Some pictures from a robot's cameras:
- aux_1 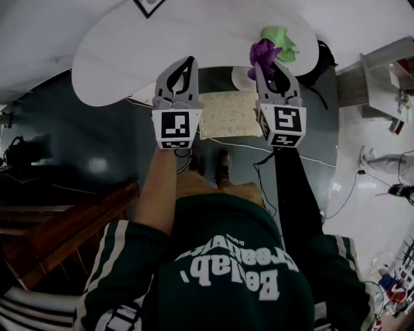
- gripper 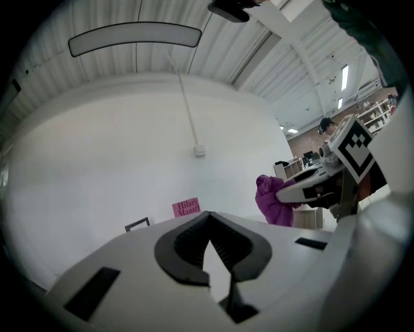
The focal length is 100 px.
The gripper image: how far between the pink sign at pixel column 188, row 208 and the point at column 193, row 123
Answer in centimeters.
about 72.9 cm
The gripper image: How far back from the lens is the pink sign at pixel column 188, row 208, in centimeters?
about 53.2 cm
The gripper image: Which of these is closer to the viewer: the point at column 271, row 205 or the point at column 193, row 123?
the point at column 271, row 205
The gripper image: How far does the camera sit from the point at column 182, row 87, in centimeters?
about 102.0 cm
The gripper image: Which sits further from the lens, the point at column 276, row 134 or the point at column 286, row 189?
the point at column 276, row 134
